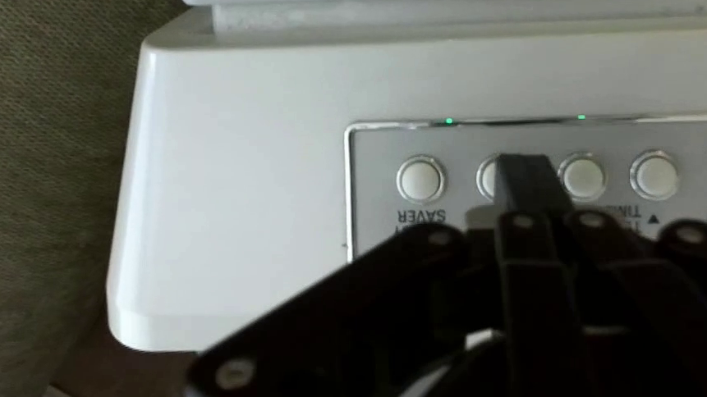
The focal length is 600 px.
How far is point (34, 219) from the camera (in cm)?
37.7
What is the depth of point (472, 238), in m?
0.130
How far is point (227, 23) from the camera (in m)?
0.215
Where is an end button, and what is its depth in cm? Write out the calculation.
Pixel: (420, 180)
Edges: (396, 179), (444, 179)
Span in the image = 444 - 396 = 48 px
Real span ~ 1.6 cm
Depth = focal length * real span / span in the image = 600 * 1.6 / 48 = 20.0 cm
